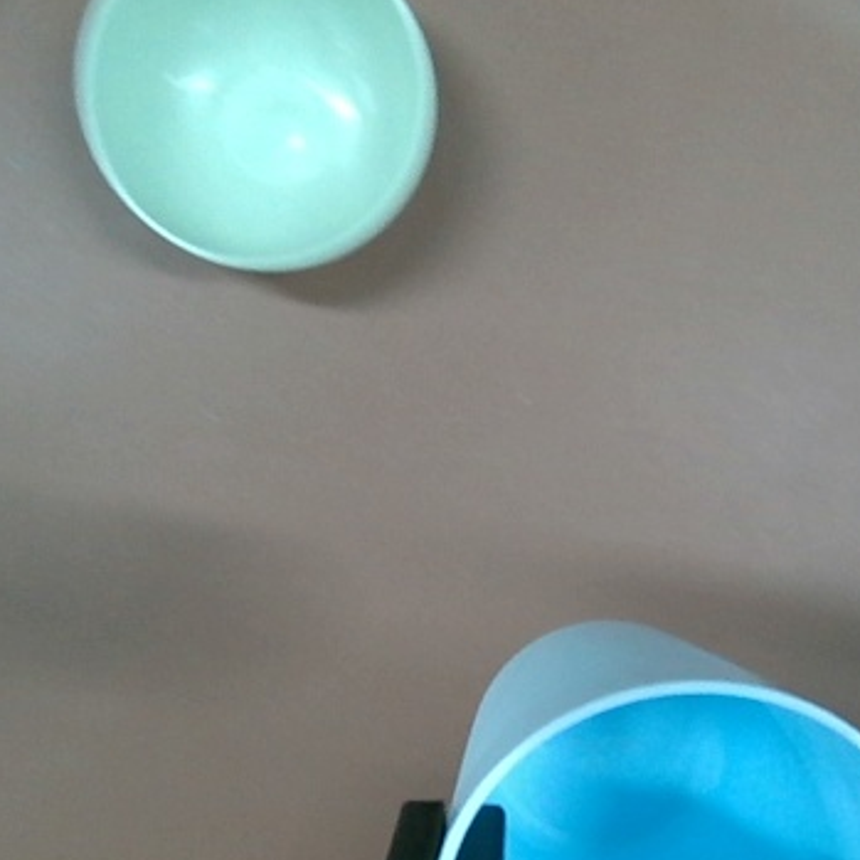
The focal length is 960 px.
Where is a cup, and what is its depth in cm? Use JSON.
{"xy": [686, 799], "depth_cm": 20.8}
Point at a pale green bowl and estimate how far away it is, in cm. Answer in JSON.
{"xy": [252, 65], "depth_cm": 41.2}
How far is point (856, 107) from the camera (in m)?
0.45
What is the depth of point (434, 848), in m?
0.14
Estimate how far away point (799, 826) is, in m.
0.17
